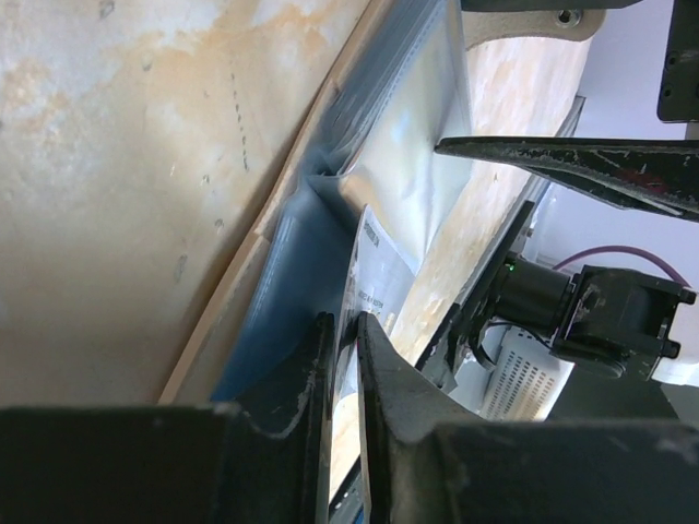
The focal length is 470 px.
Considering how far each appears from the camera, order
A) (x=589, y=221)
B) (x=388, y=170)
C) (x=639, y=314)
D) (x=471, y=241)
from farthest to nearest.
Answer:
(x=589, y=221) → (x=639, y=314) → (x=471, y=241) → (x=388, y=170)

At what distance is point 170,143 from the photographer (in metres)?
0.085

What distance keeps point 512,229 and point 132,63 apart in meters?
0.434

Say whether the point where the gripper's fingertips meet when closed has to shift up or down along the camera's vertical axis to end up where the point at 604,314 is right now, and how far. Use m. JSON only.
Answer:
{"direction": "down", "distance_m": 0.023}

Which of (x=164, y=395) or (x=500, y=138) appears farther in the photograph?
(x=500, y=138)

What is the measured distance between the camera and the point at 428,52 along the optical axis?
0.126 m

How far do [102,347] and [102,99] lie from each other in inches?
1.78

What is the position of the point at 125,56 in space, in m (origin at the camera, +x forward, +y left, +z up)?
(0.072, 0.034, 0.032)

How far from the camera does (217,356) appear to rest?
11.2cm

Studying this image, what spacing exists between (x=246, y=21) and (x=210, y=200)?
3.6 centimetres

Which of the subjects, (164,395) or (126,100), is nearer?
(126,100)

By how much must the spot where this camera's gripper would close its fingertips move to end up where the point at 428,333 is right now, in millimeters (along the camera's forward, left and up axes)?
(182, -57, -31)

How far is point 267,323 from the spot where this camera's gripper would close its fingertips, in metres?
0.037

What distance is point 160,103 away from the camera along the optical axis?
0.262 feet

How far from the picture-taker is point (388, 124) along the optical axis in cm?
12.2

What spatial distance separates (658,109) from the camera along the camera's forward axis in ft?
0.531

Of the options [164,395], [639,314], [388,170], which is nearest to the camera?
[164,395]

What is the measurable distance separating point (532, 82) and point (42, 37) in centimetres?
32.3

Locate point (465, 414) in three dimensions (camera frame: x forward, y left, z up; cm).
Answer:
(7.3, -1.8, -2.4)

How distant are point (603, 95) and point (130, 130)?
2.159ft

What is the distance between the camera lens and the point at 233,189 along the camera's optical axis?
10.3 centimetres

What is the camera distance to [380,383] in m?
0.089

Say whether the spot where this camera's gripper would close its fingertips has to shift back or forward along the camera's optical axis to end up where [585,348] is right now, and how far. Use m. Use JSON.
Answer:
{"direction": "forward", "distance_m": 0.240}

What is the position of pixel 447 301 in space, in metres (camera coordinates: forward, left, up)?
(0.342, -0.071, -0.029)

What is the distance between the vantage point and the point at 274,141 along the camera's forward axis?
11.0 cm

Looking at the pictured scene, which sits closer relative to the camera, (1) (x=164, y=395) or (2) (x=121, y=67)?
(2) (x=121, y=67)

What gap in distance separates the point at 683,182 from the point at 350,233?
85 millimetres
